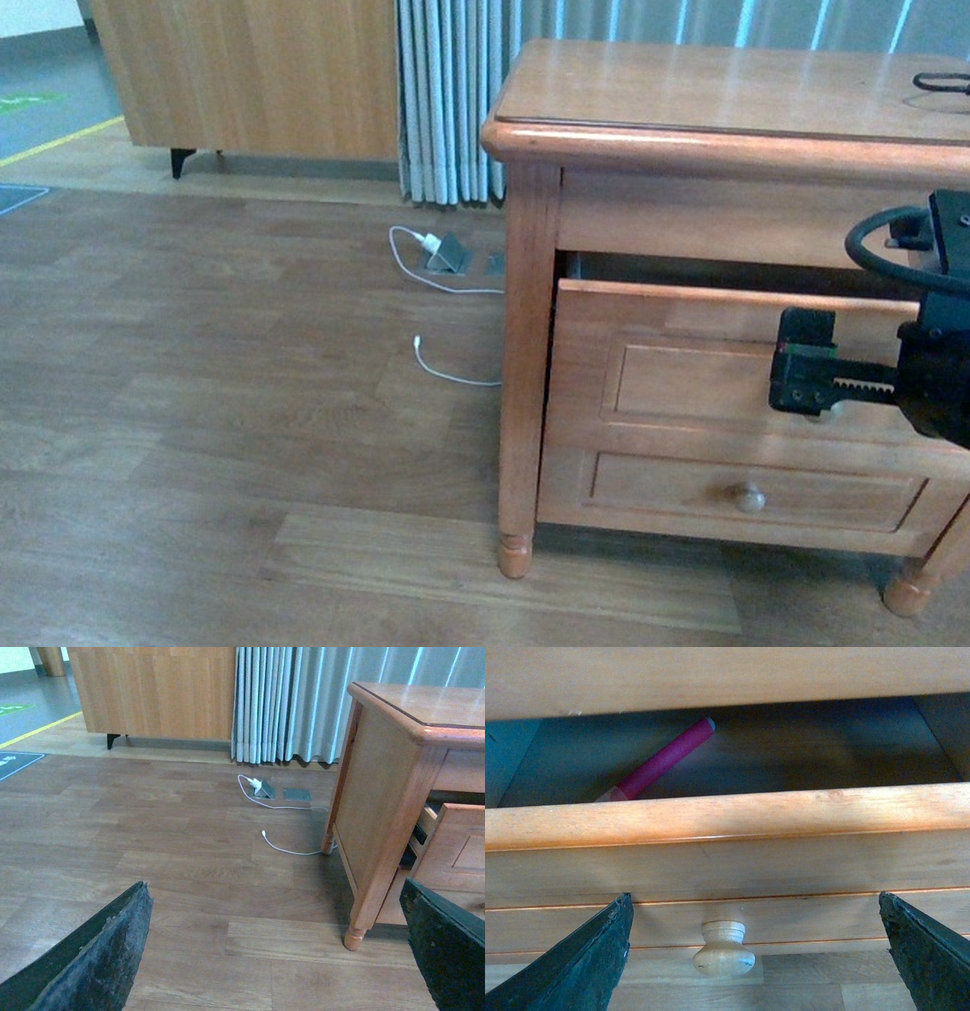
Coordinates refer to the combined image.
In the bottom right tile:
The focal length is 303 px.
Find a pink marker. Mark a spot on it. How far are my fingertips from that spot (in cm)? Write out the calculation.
Where the fingertips would meet: pixel (751, 900), depth ≈ 10.0 cm
Pink marker: pixel (663, 759), depth ≈ 21.8 cm
Ahead = object depth - fingertip depth = 21.8 - 10.0 = 11.8 cm
Right of the fingertips ≈ -5.4 cm
Down from the fingertips ≈ -7.5 cm
Total distance = sqrt(ahead^2 + right^2 + down^2) = sqrt(11.8^2 + (-5.4)^2 + (-7.5)^2) = 15.0 cm
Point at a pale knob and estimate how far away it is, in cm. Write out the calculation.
Location: (724, 948)
Opposite edges: (724, 920), (724, 976)
Span in pixels = 976 - 920 = 56 px
True span ≈ 2.0 cm
Distance = focal length * true span / span in pixels = 303 * 2.0 / 56 = 10.8 cm
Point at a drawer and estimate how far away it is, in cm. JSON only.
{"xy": [727, 817], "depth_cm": 7.0}
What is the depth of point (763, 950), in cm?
14.2
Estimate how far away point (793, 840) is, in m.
0.07
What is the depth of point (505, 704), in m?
0.09
